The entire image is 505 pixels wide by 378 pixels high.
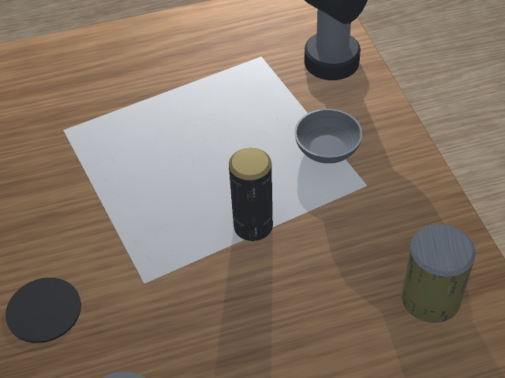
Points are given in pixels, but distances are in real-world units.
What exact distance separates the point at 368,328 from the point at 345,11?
469 millimetres

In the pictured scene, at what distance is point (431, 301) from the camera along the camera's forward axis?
96.8cm

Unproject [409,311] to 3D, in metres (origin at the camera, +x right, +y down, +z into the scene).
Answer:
(0.193, 0.151, 1.012)

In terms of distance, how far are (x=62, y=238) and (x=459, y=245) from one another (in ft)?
1.713

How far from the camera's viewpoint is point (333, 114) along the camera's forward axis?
1204 mm

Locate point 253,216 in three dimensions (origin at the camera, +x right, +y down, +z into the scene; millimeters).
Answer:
(2, 36, 1051)

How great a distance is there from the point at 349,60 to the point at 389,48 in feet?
5.016

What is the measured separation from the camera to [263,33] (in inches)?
54.08

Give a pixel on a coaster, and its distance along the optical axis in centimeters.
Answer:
[43,310], 103.2 centimeters

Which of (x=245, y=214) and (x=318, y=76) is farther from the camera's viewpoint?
(x=318, y=76)

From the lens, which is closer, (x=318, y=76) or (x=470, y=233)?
(x=470, y=233)

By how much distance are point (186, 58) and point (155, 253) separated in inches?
15.36

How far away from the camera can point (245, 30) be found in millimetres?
1381

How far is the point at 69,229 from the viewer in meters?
1.119

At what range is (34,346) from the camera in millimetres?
1005

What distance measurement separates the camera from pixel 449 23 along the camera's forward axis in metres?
2.820

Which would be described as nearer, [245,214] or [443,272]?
[443,272]

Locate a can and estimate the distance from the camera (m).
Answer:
(437, 272), 0.926 m

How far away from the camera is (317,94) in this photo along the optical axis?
127.5cm
